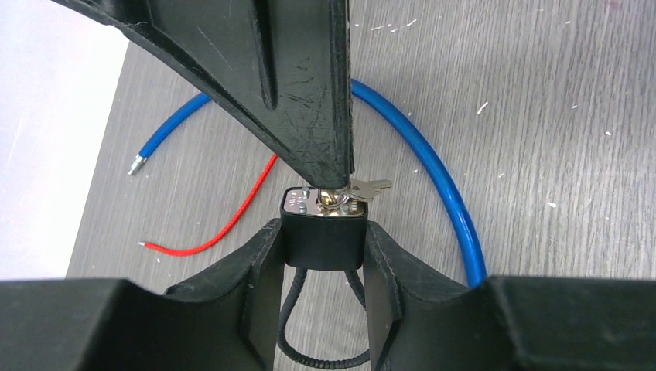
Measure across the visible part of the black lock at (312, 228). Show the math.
Physical size ≈ 3.2 cm
Edge pixels: (281, 225), (364, 234)
Size in the image = √((364 - 281)² + (234 - 225)²) = 83 px
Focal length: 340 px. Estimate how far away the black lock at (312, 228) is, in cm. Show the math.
Depth = focal length × physical size / size in the image = 340 × 3.2 / 83 = 13.1 cm
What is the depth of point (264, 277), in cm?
9.5
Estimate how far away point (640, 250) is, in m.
0.173
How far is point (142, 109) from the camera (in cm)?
45.8
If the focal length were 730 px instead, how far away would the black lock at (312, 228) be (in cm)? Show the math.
Depth = focal length × physical size / size in the image = 730 × 3.2 / 83 = 28.1 cm
